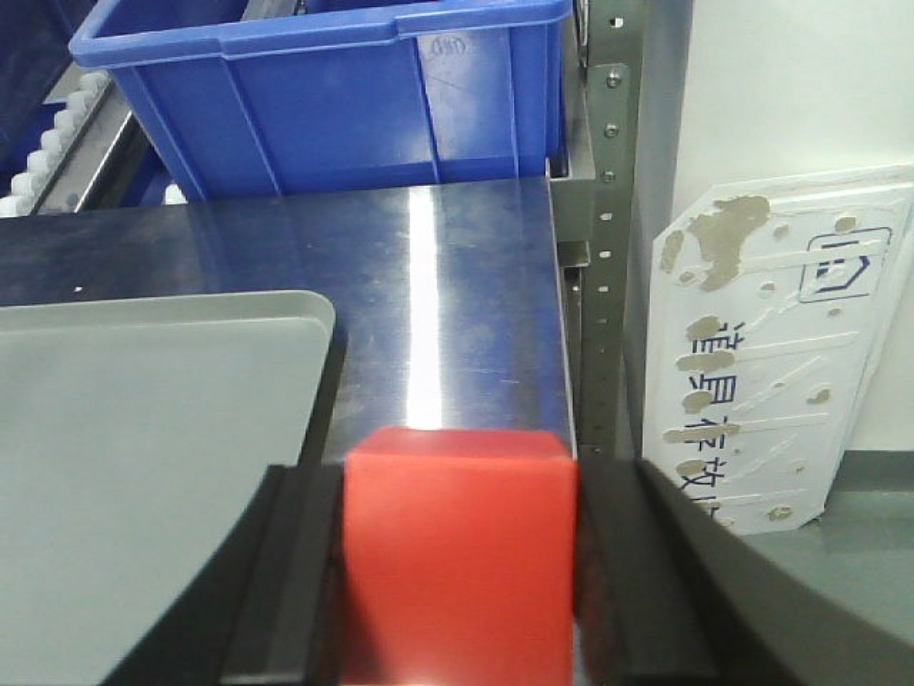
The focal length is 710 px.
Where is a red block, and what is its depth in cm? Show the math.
Position in the image: (459, 518)
Edges: (344, 556), (572, 560)
Span in pixels = √((572 - 344)² + (560 - 556)²) = 228 px
Physical span ≈ 3.1 cm
Distance = focal length × physical span / span in pixels = 710 × 3.1 / 228 = 9.7 cm
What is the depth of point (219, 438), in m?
0.40
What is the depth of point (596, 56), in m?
0.65
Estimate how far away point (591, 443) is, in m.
1.00
